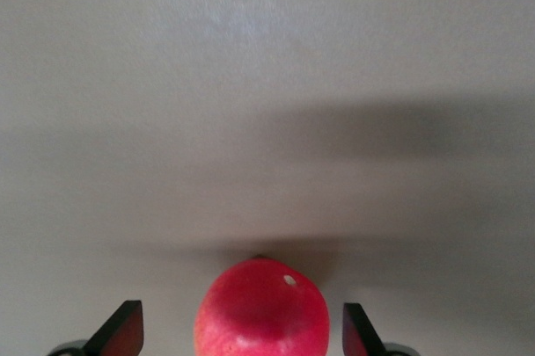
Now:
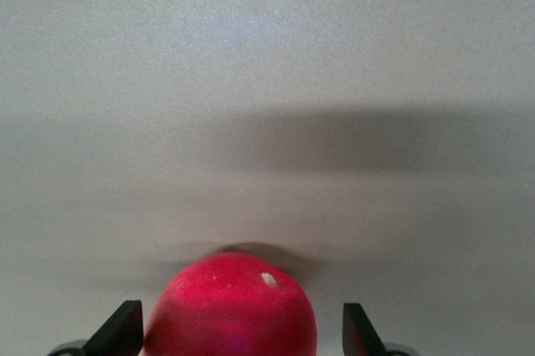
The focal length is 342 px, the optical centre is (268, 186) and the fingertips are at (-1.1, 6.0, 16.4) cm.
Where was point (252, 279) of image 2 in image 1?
[275, 283]
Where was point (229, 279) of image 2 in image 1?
[254, 285]
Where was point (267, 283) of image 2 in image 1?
[288, 283]
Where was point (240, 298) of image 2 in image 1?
[263, 301]
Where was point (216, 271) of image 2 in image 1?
[244, 277]
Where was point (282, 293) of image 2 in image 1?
[301, 291]
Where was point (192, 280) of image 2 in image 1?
[224, 287]
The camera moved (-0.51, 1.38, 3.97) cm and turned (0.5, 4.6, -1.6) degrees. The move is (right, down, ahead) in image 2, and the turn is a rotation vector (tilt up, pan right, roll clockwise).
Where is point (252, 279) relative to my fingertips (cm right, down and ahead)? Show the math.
Match in image 1: (275, 283)
Lens distortion: small
Corrected for the turn = (275, 283) rotated by (-0.5, -4.6, 1.6) degrees = (245, 286)
Parallax in x = 245 − 252 = -7 px, too small to triangulate
Depth ≈ 14.8 cm
Right of the camera = (x − centre x) × depth / focal length = (252 − 268) × 14.8 / 342 = -0.7 cm
Down from the camera = (y − centre y) × depth / focal length = (279 − 186) × 14.8 / 342 = 4.0 cm
From the fingertips = (right, down, depth) − fingertips = (-0.7, 4.0, 14.8) − (-1.1, 6.0, 16.4) = (0.4, -2.0, -1.6) cm
If I closed now, would that point be between the fingertips? no
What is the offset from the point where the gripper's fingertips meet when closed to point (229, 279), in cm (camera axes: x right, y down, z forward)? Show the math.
Match in image 1: (254, 285)
Lens distortion: small
Corrected for the turn = (254, 285) rotated by (-0.5, -4.6, 1.6) degrees = (223, 288)
Parallax in y = 288 − 279 = 9 px, too small to triangulate
Depth ≈ 14.7 cm
Right of the camera = (x − centre x) × depth / focal length = (229 − 268) × 14.7 / 342 = -1.7 cm
Down from the camera = (y − centre y) × depth / focal length = (279 − 186) × 14.7 / 342 = 4.0 cm
From the fingertips = (right, down, depth) − fingertips = (-1.7, 4.0, 14.7) − (-1.1, 6.0, 16.4) = (-0.6, -2.0, -1.7) cm
If I closed now, would that point be between the fingertips? no
